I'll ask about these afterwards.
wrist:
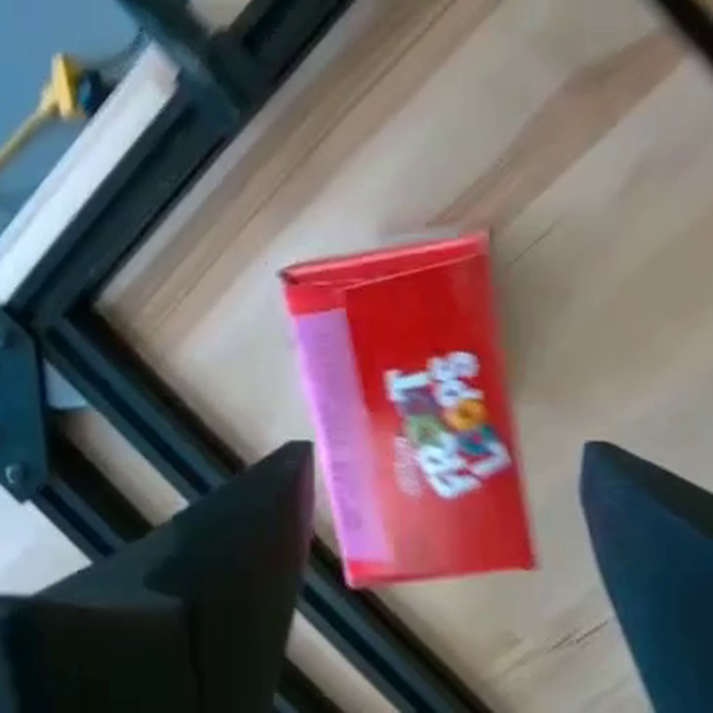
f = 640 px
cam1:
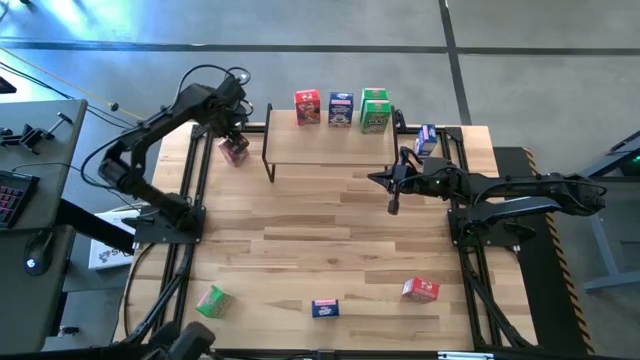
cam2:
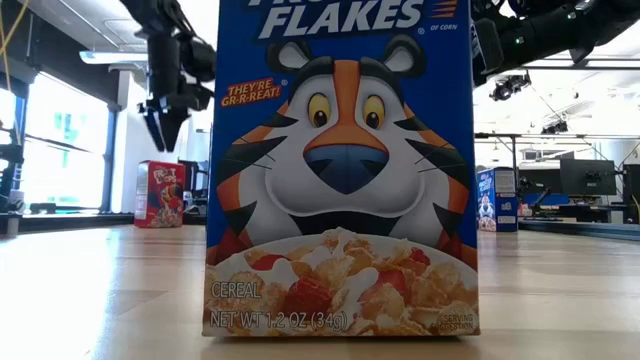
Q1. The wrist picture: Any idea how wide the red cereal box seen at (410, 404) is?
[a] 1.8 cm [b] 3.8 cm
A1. [b]

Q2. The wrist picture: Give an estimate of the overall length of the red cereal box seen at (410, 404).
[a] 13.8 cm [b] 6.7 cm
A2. [b]

